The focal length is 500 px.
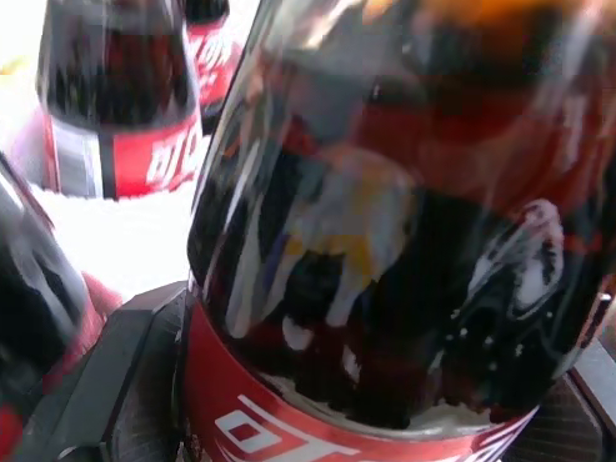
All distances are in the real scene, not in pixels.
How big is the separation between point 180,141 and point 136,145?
0.049 feet

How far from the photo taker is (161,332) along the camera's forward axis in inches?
2.90

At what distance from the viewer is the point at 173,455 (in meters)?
0.077

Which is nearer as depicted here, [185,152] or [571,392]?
[571,392]

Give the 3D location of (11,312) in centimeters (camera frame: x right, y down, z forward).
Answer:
(-4.7, 1.3, 7.5)

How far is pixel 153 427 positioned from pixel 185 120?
113mm

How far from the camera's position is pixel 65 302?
0.084m

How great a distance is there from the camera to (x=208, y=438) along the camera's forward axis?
2.61 inches

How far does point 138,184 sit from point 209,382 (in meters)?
0.106

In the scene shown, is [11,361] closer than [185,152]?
Yes

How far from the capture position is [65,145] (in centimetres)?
14.6

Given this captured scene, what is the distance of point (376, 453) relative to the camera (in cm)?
5.6

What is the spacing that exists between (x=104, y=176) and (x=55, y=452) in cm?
10.9

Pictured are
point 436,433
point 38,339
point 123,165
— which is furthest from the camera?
point 123,165

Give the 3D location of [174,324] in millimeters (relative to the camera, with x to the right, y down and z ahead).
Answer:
(-21, 15, 77)

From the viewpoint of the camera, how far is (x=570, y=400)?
6.5 centimetres

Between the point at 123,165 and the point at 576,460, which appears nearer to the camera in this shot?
the point at 576,460

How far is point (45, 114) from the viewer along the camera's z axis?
0.145 meters

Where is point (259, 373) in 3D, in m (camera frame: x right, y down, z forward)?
(-0.006, 0.017, 0.056)

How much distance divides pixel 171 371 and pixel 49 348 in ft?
0.076

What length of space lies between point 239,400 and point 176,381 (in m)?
0.018

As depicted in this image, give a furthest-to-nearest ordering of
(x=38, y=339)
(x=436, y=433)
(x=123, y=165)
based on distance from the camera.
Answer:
(x=123, y=165), (x=38, y=339), (x=436, y=433)

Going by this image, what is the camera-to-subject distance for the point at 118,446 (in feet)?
0.190
